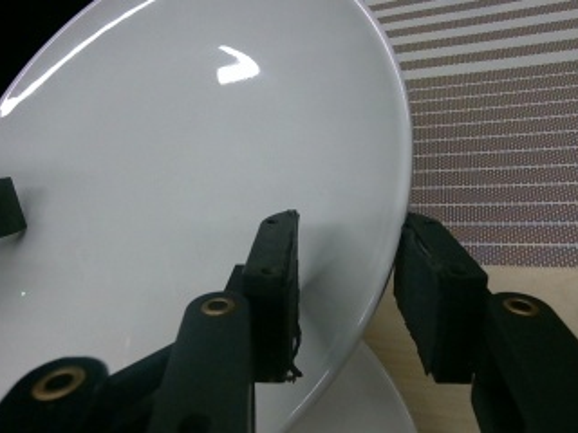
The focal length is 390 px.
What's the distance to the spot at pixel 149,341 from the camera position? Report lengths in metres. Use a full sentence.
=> The distance from the camera to the spot at pixel 149,341 is 0.122 metres.
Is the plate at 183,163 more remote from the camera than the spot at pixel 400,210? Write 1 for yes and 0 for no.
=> 1
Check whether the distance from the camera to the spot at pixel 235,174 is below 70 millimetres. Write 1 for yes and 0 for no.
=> 0
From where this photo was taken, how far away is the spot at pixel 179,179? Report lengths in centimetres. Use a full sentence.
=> The range from the camera to the spot at pixel 179,179 is 14.7 centimetres.
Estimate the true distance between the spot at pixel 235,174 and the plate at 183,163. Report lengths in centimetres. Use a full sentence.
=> Measured in 3D, the distance from the spot at pixel 235,174 to the plate at 183,163 is 2.6 centimetres.
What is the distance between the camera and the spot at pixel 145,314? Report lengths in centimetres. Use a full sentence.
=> The z-distance from the camera to the spot at pixel 145,314 is 12.9 centimetres.
